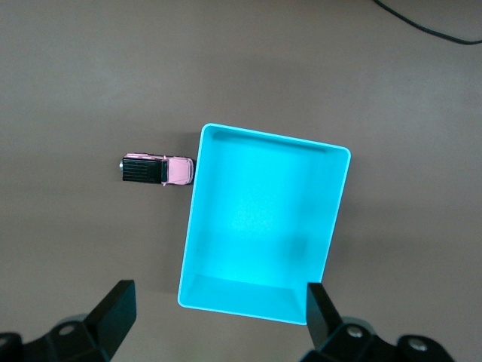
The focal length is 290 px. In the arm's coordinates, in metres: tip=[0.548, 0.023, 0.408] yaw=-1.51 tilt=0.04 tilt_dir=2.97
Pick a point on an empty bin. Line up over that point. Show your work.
Empty bin: pixel (266, 137)
Where the gripper would land: (236, 184)
Offset right in the image ≈ 0.052 m
Offset up in the image ≈ 0.082 m
Image right, in the arm's axes = (cos(yaw), sin(yaw)) = (cos(-1.51), sin(-1.51)) = (0.061, -0.998)
Image up, in the arm's axes = (-sin(yaw), cos(yaw)) = (0.998, 0.061)
Move = offset right · image right + offset up · image up = 0.052 · (0.061, -0.998) + 0.082 · (0.998, 0.061) = (0.085, -0.047) m
Goal = tip + move = (0.548, 0.023) + (0.085, -0.047) = (0.633, -0.024) m
Length of the move = √(0.085² + (-0.047)²) = 0.097 m
Lined up to begin with (within 0.02 m)? 0.097 ≥ 0.02, so no
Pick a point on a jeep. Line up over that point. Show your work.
Jeep: pixel (158, 170)
Where the gripper would land: (236, 184)
Offset right in the image ≈ -0.120 m
Offset up in the image ≈ 0.033 m
Image right, in the arm's axes = (cos(yaw), sin(yaw)) = (cos(-1.51), sin(-1.51)) = (0.061, -0.998)
Image up, in the arm's axes = (-sin(yaw), cos(yaw)) = (0.998, 0.061)
Move = offset right · image right + offset up · image up = -0.120 · (0.061, -0.998) + 0.033 · (0.998, 0.061) = (0.026, 0.122) m
Goal = tip + move = (0.548, 0.023) + (0.026, 0.122) = (0.574, 0.145) m
Length of the move = √(0.026² + 0.122²) = 0.125 m
Lined up to begin with (within 0.02 m)? 0.125 ≥ 0.02, so no
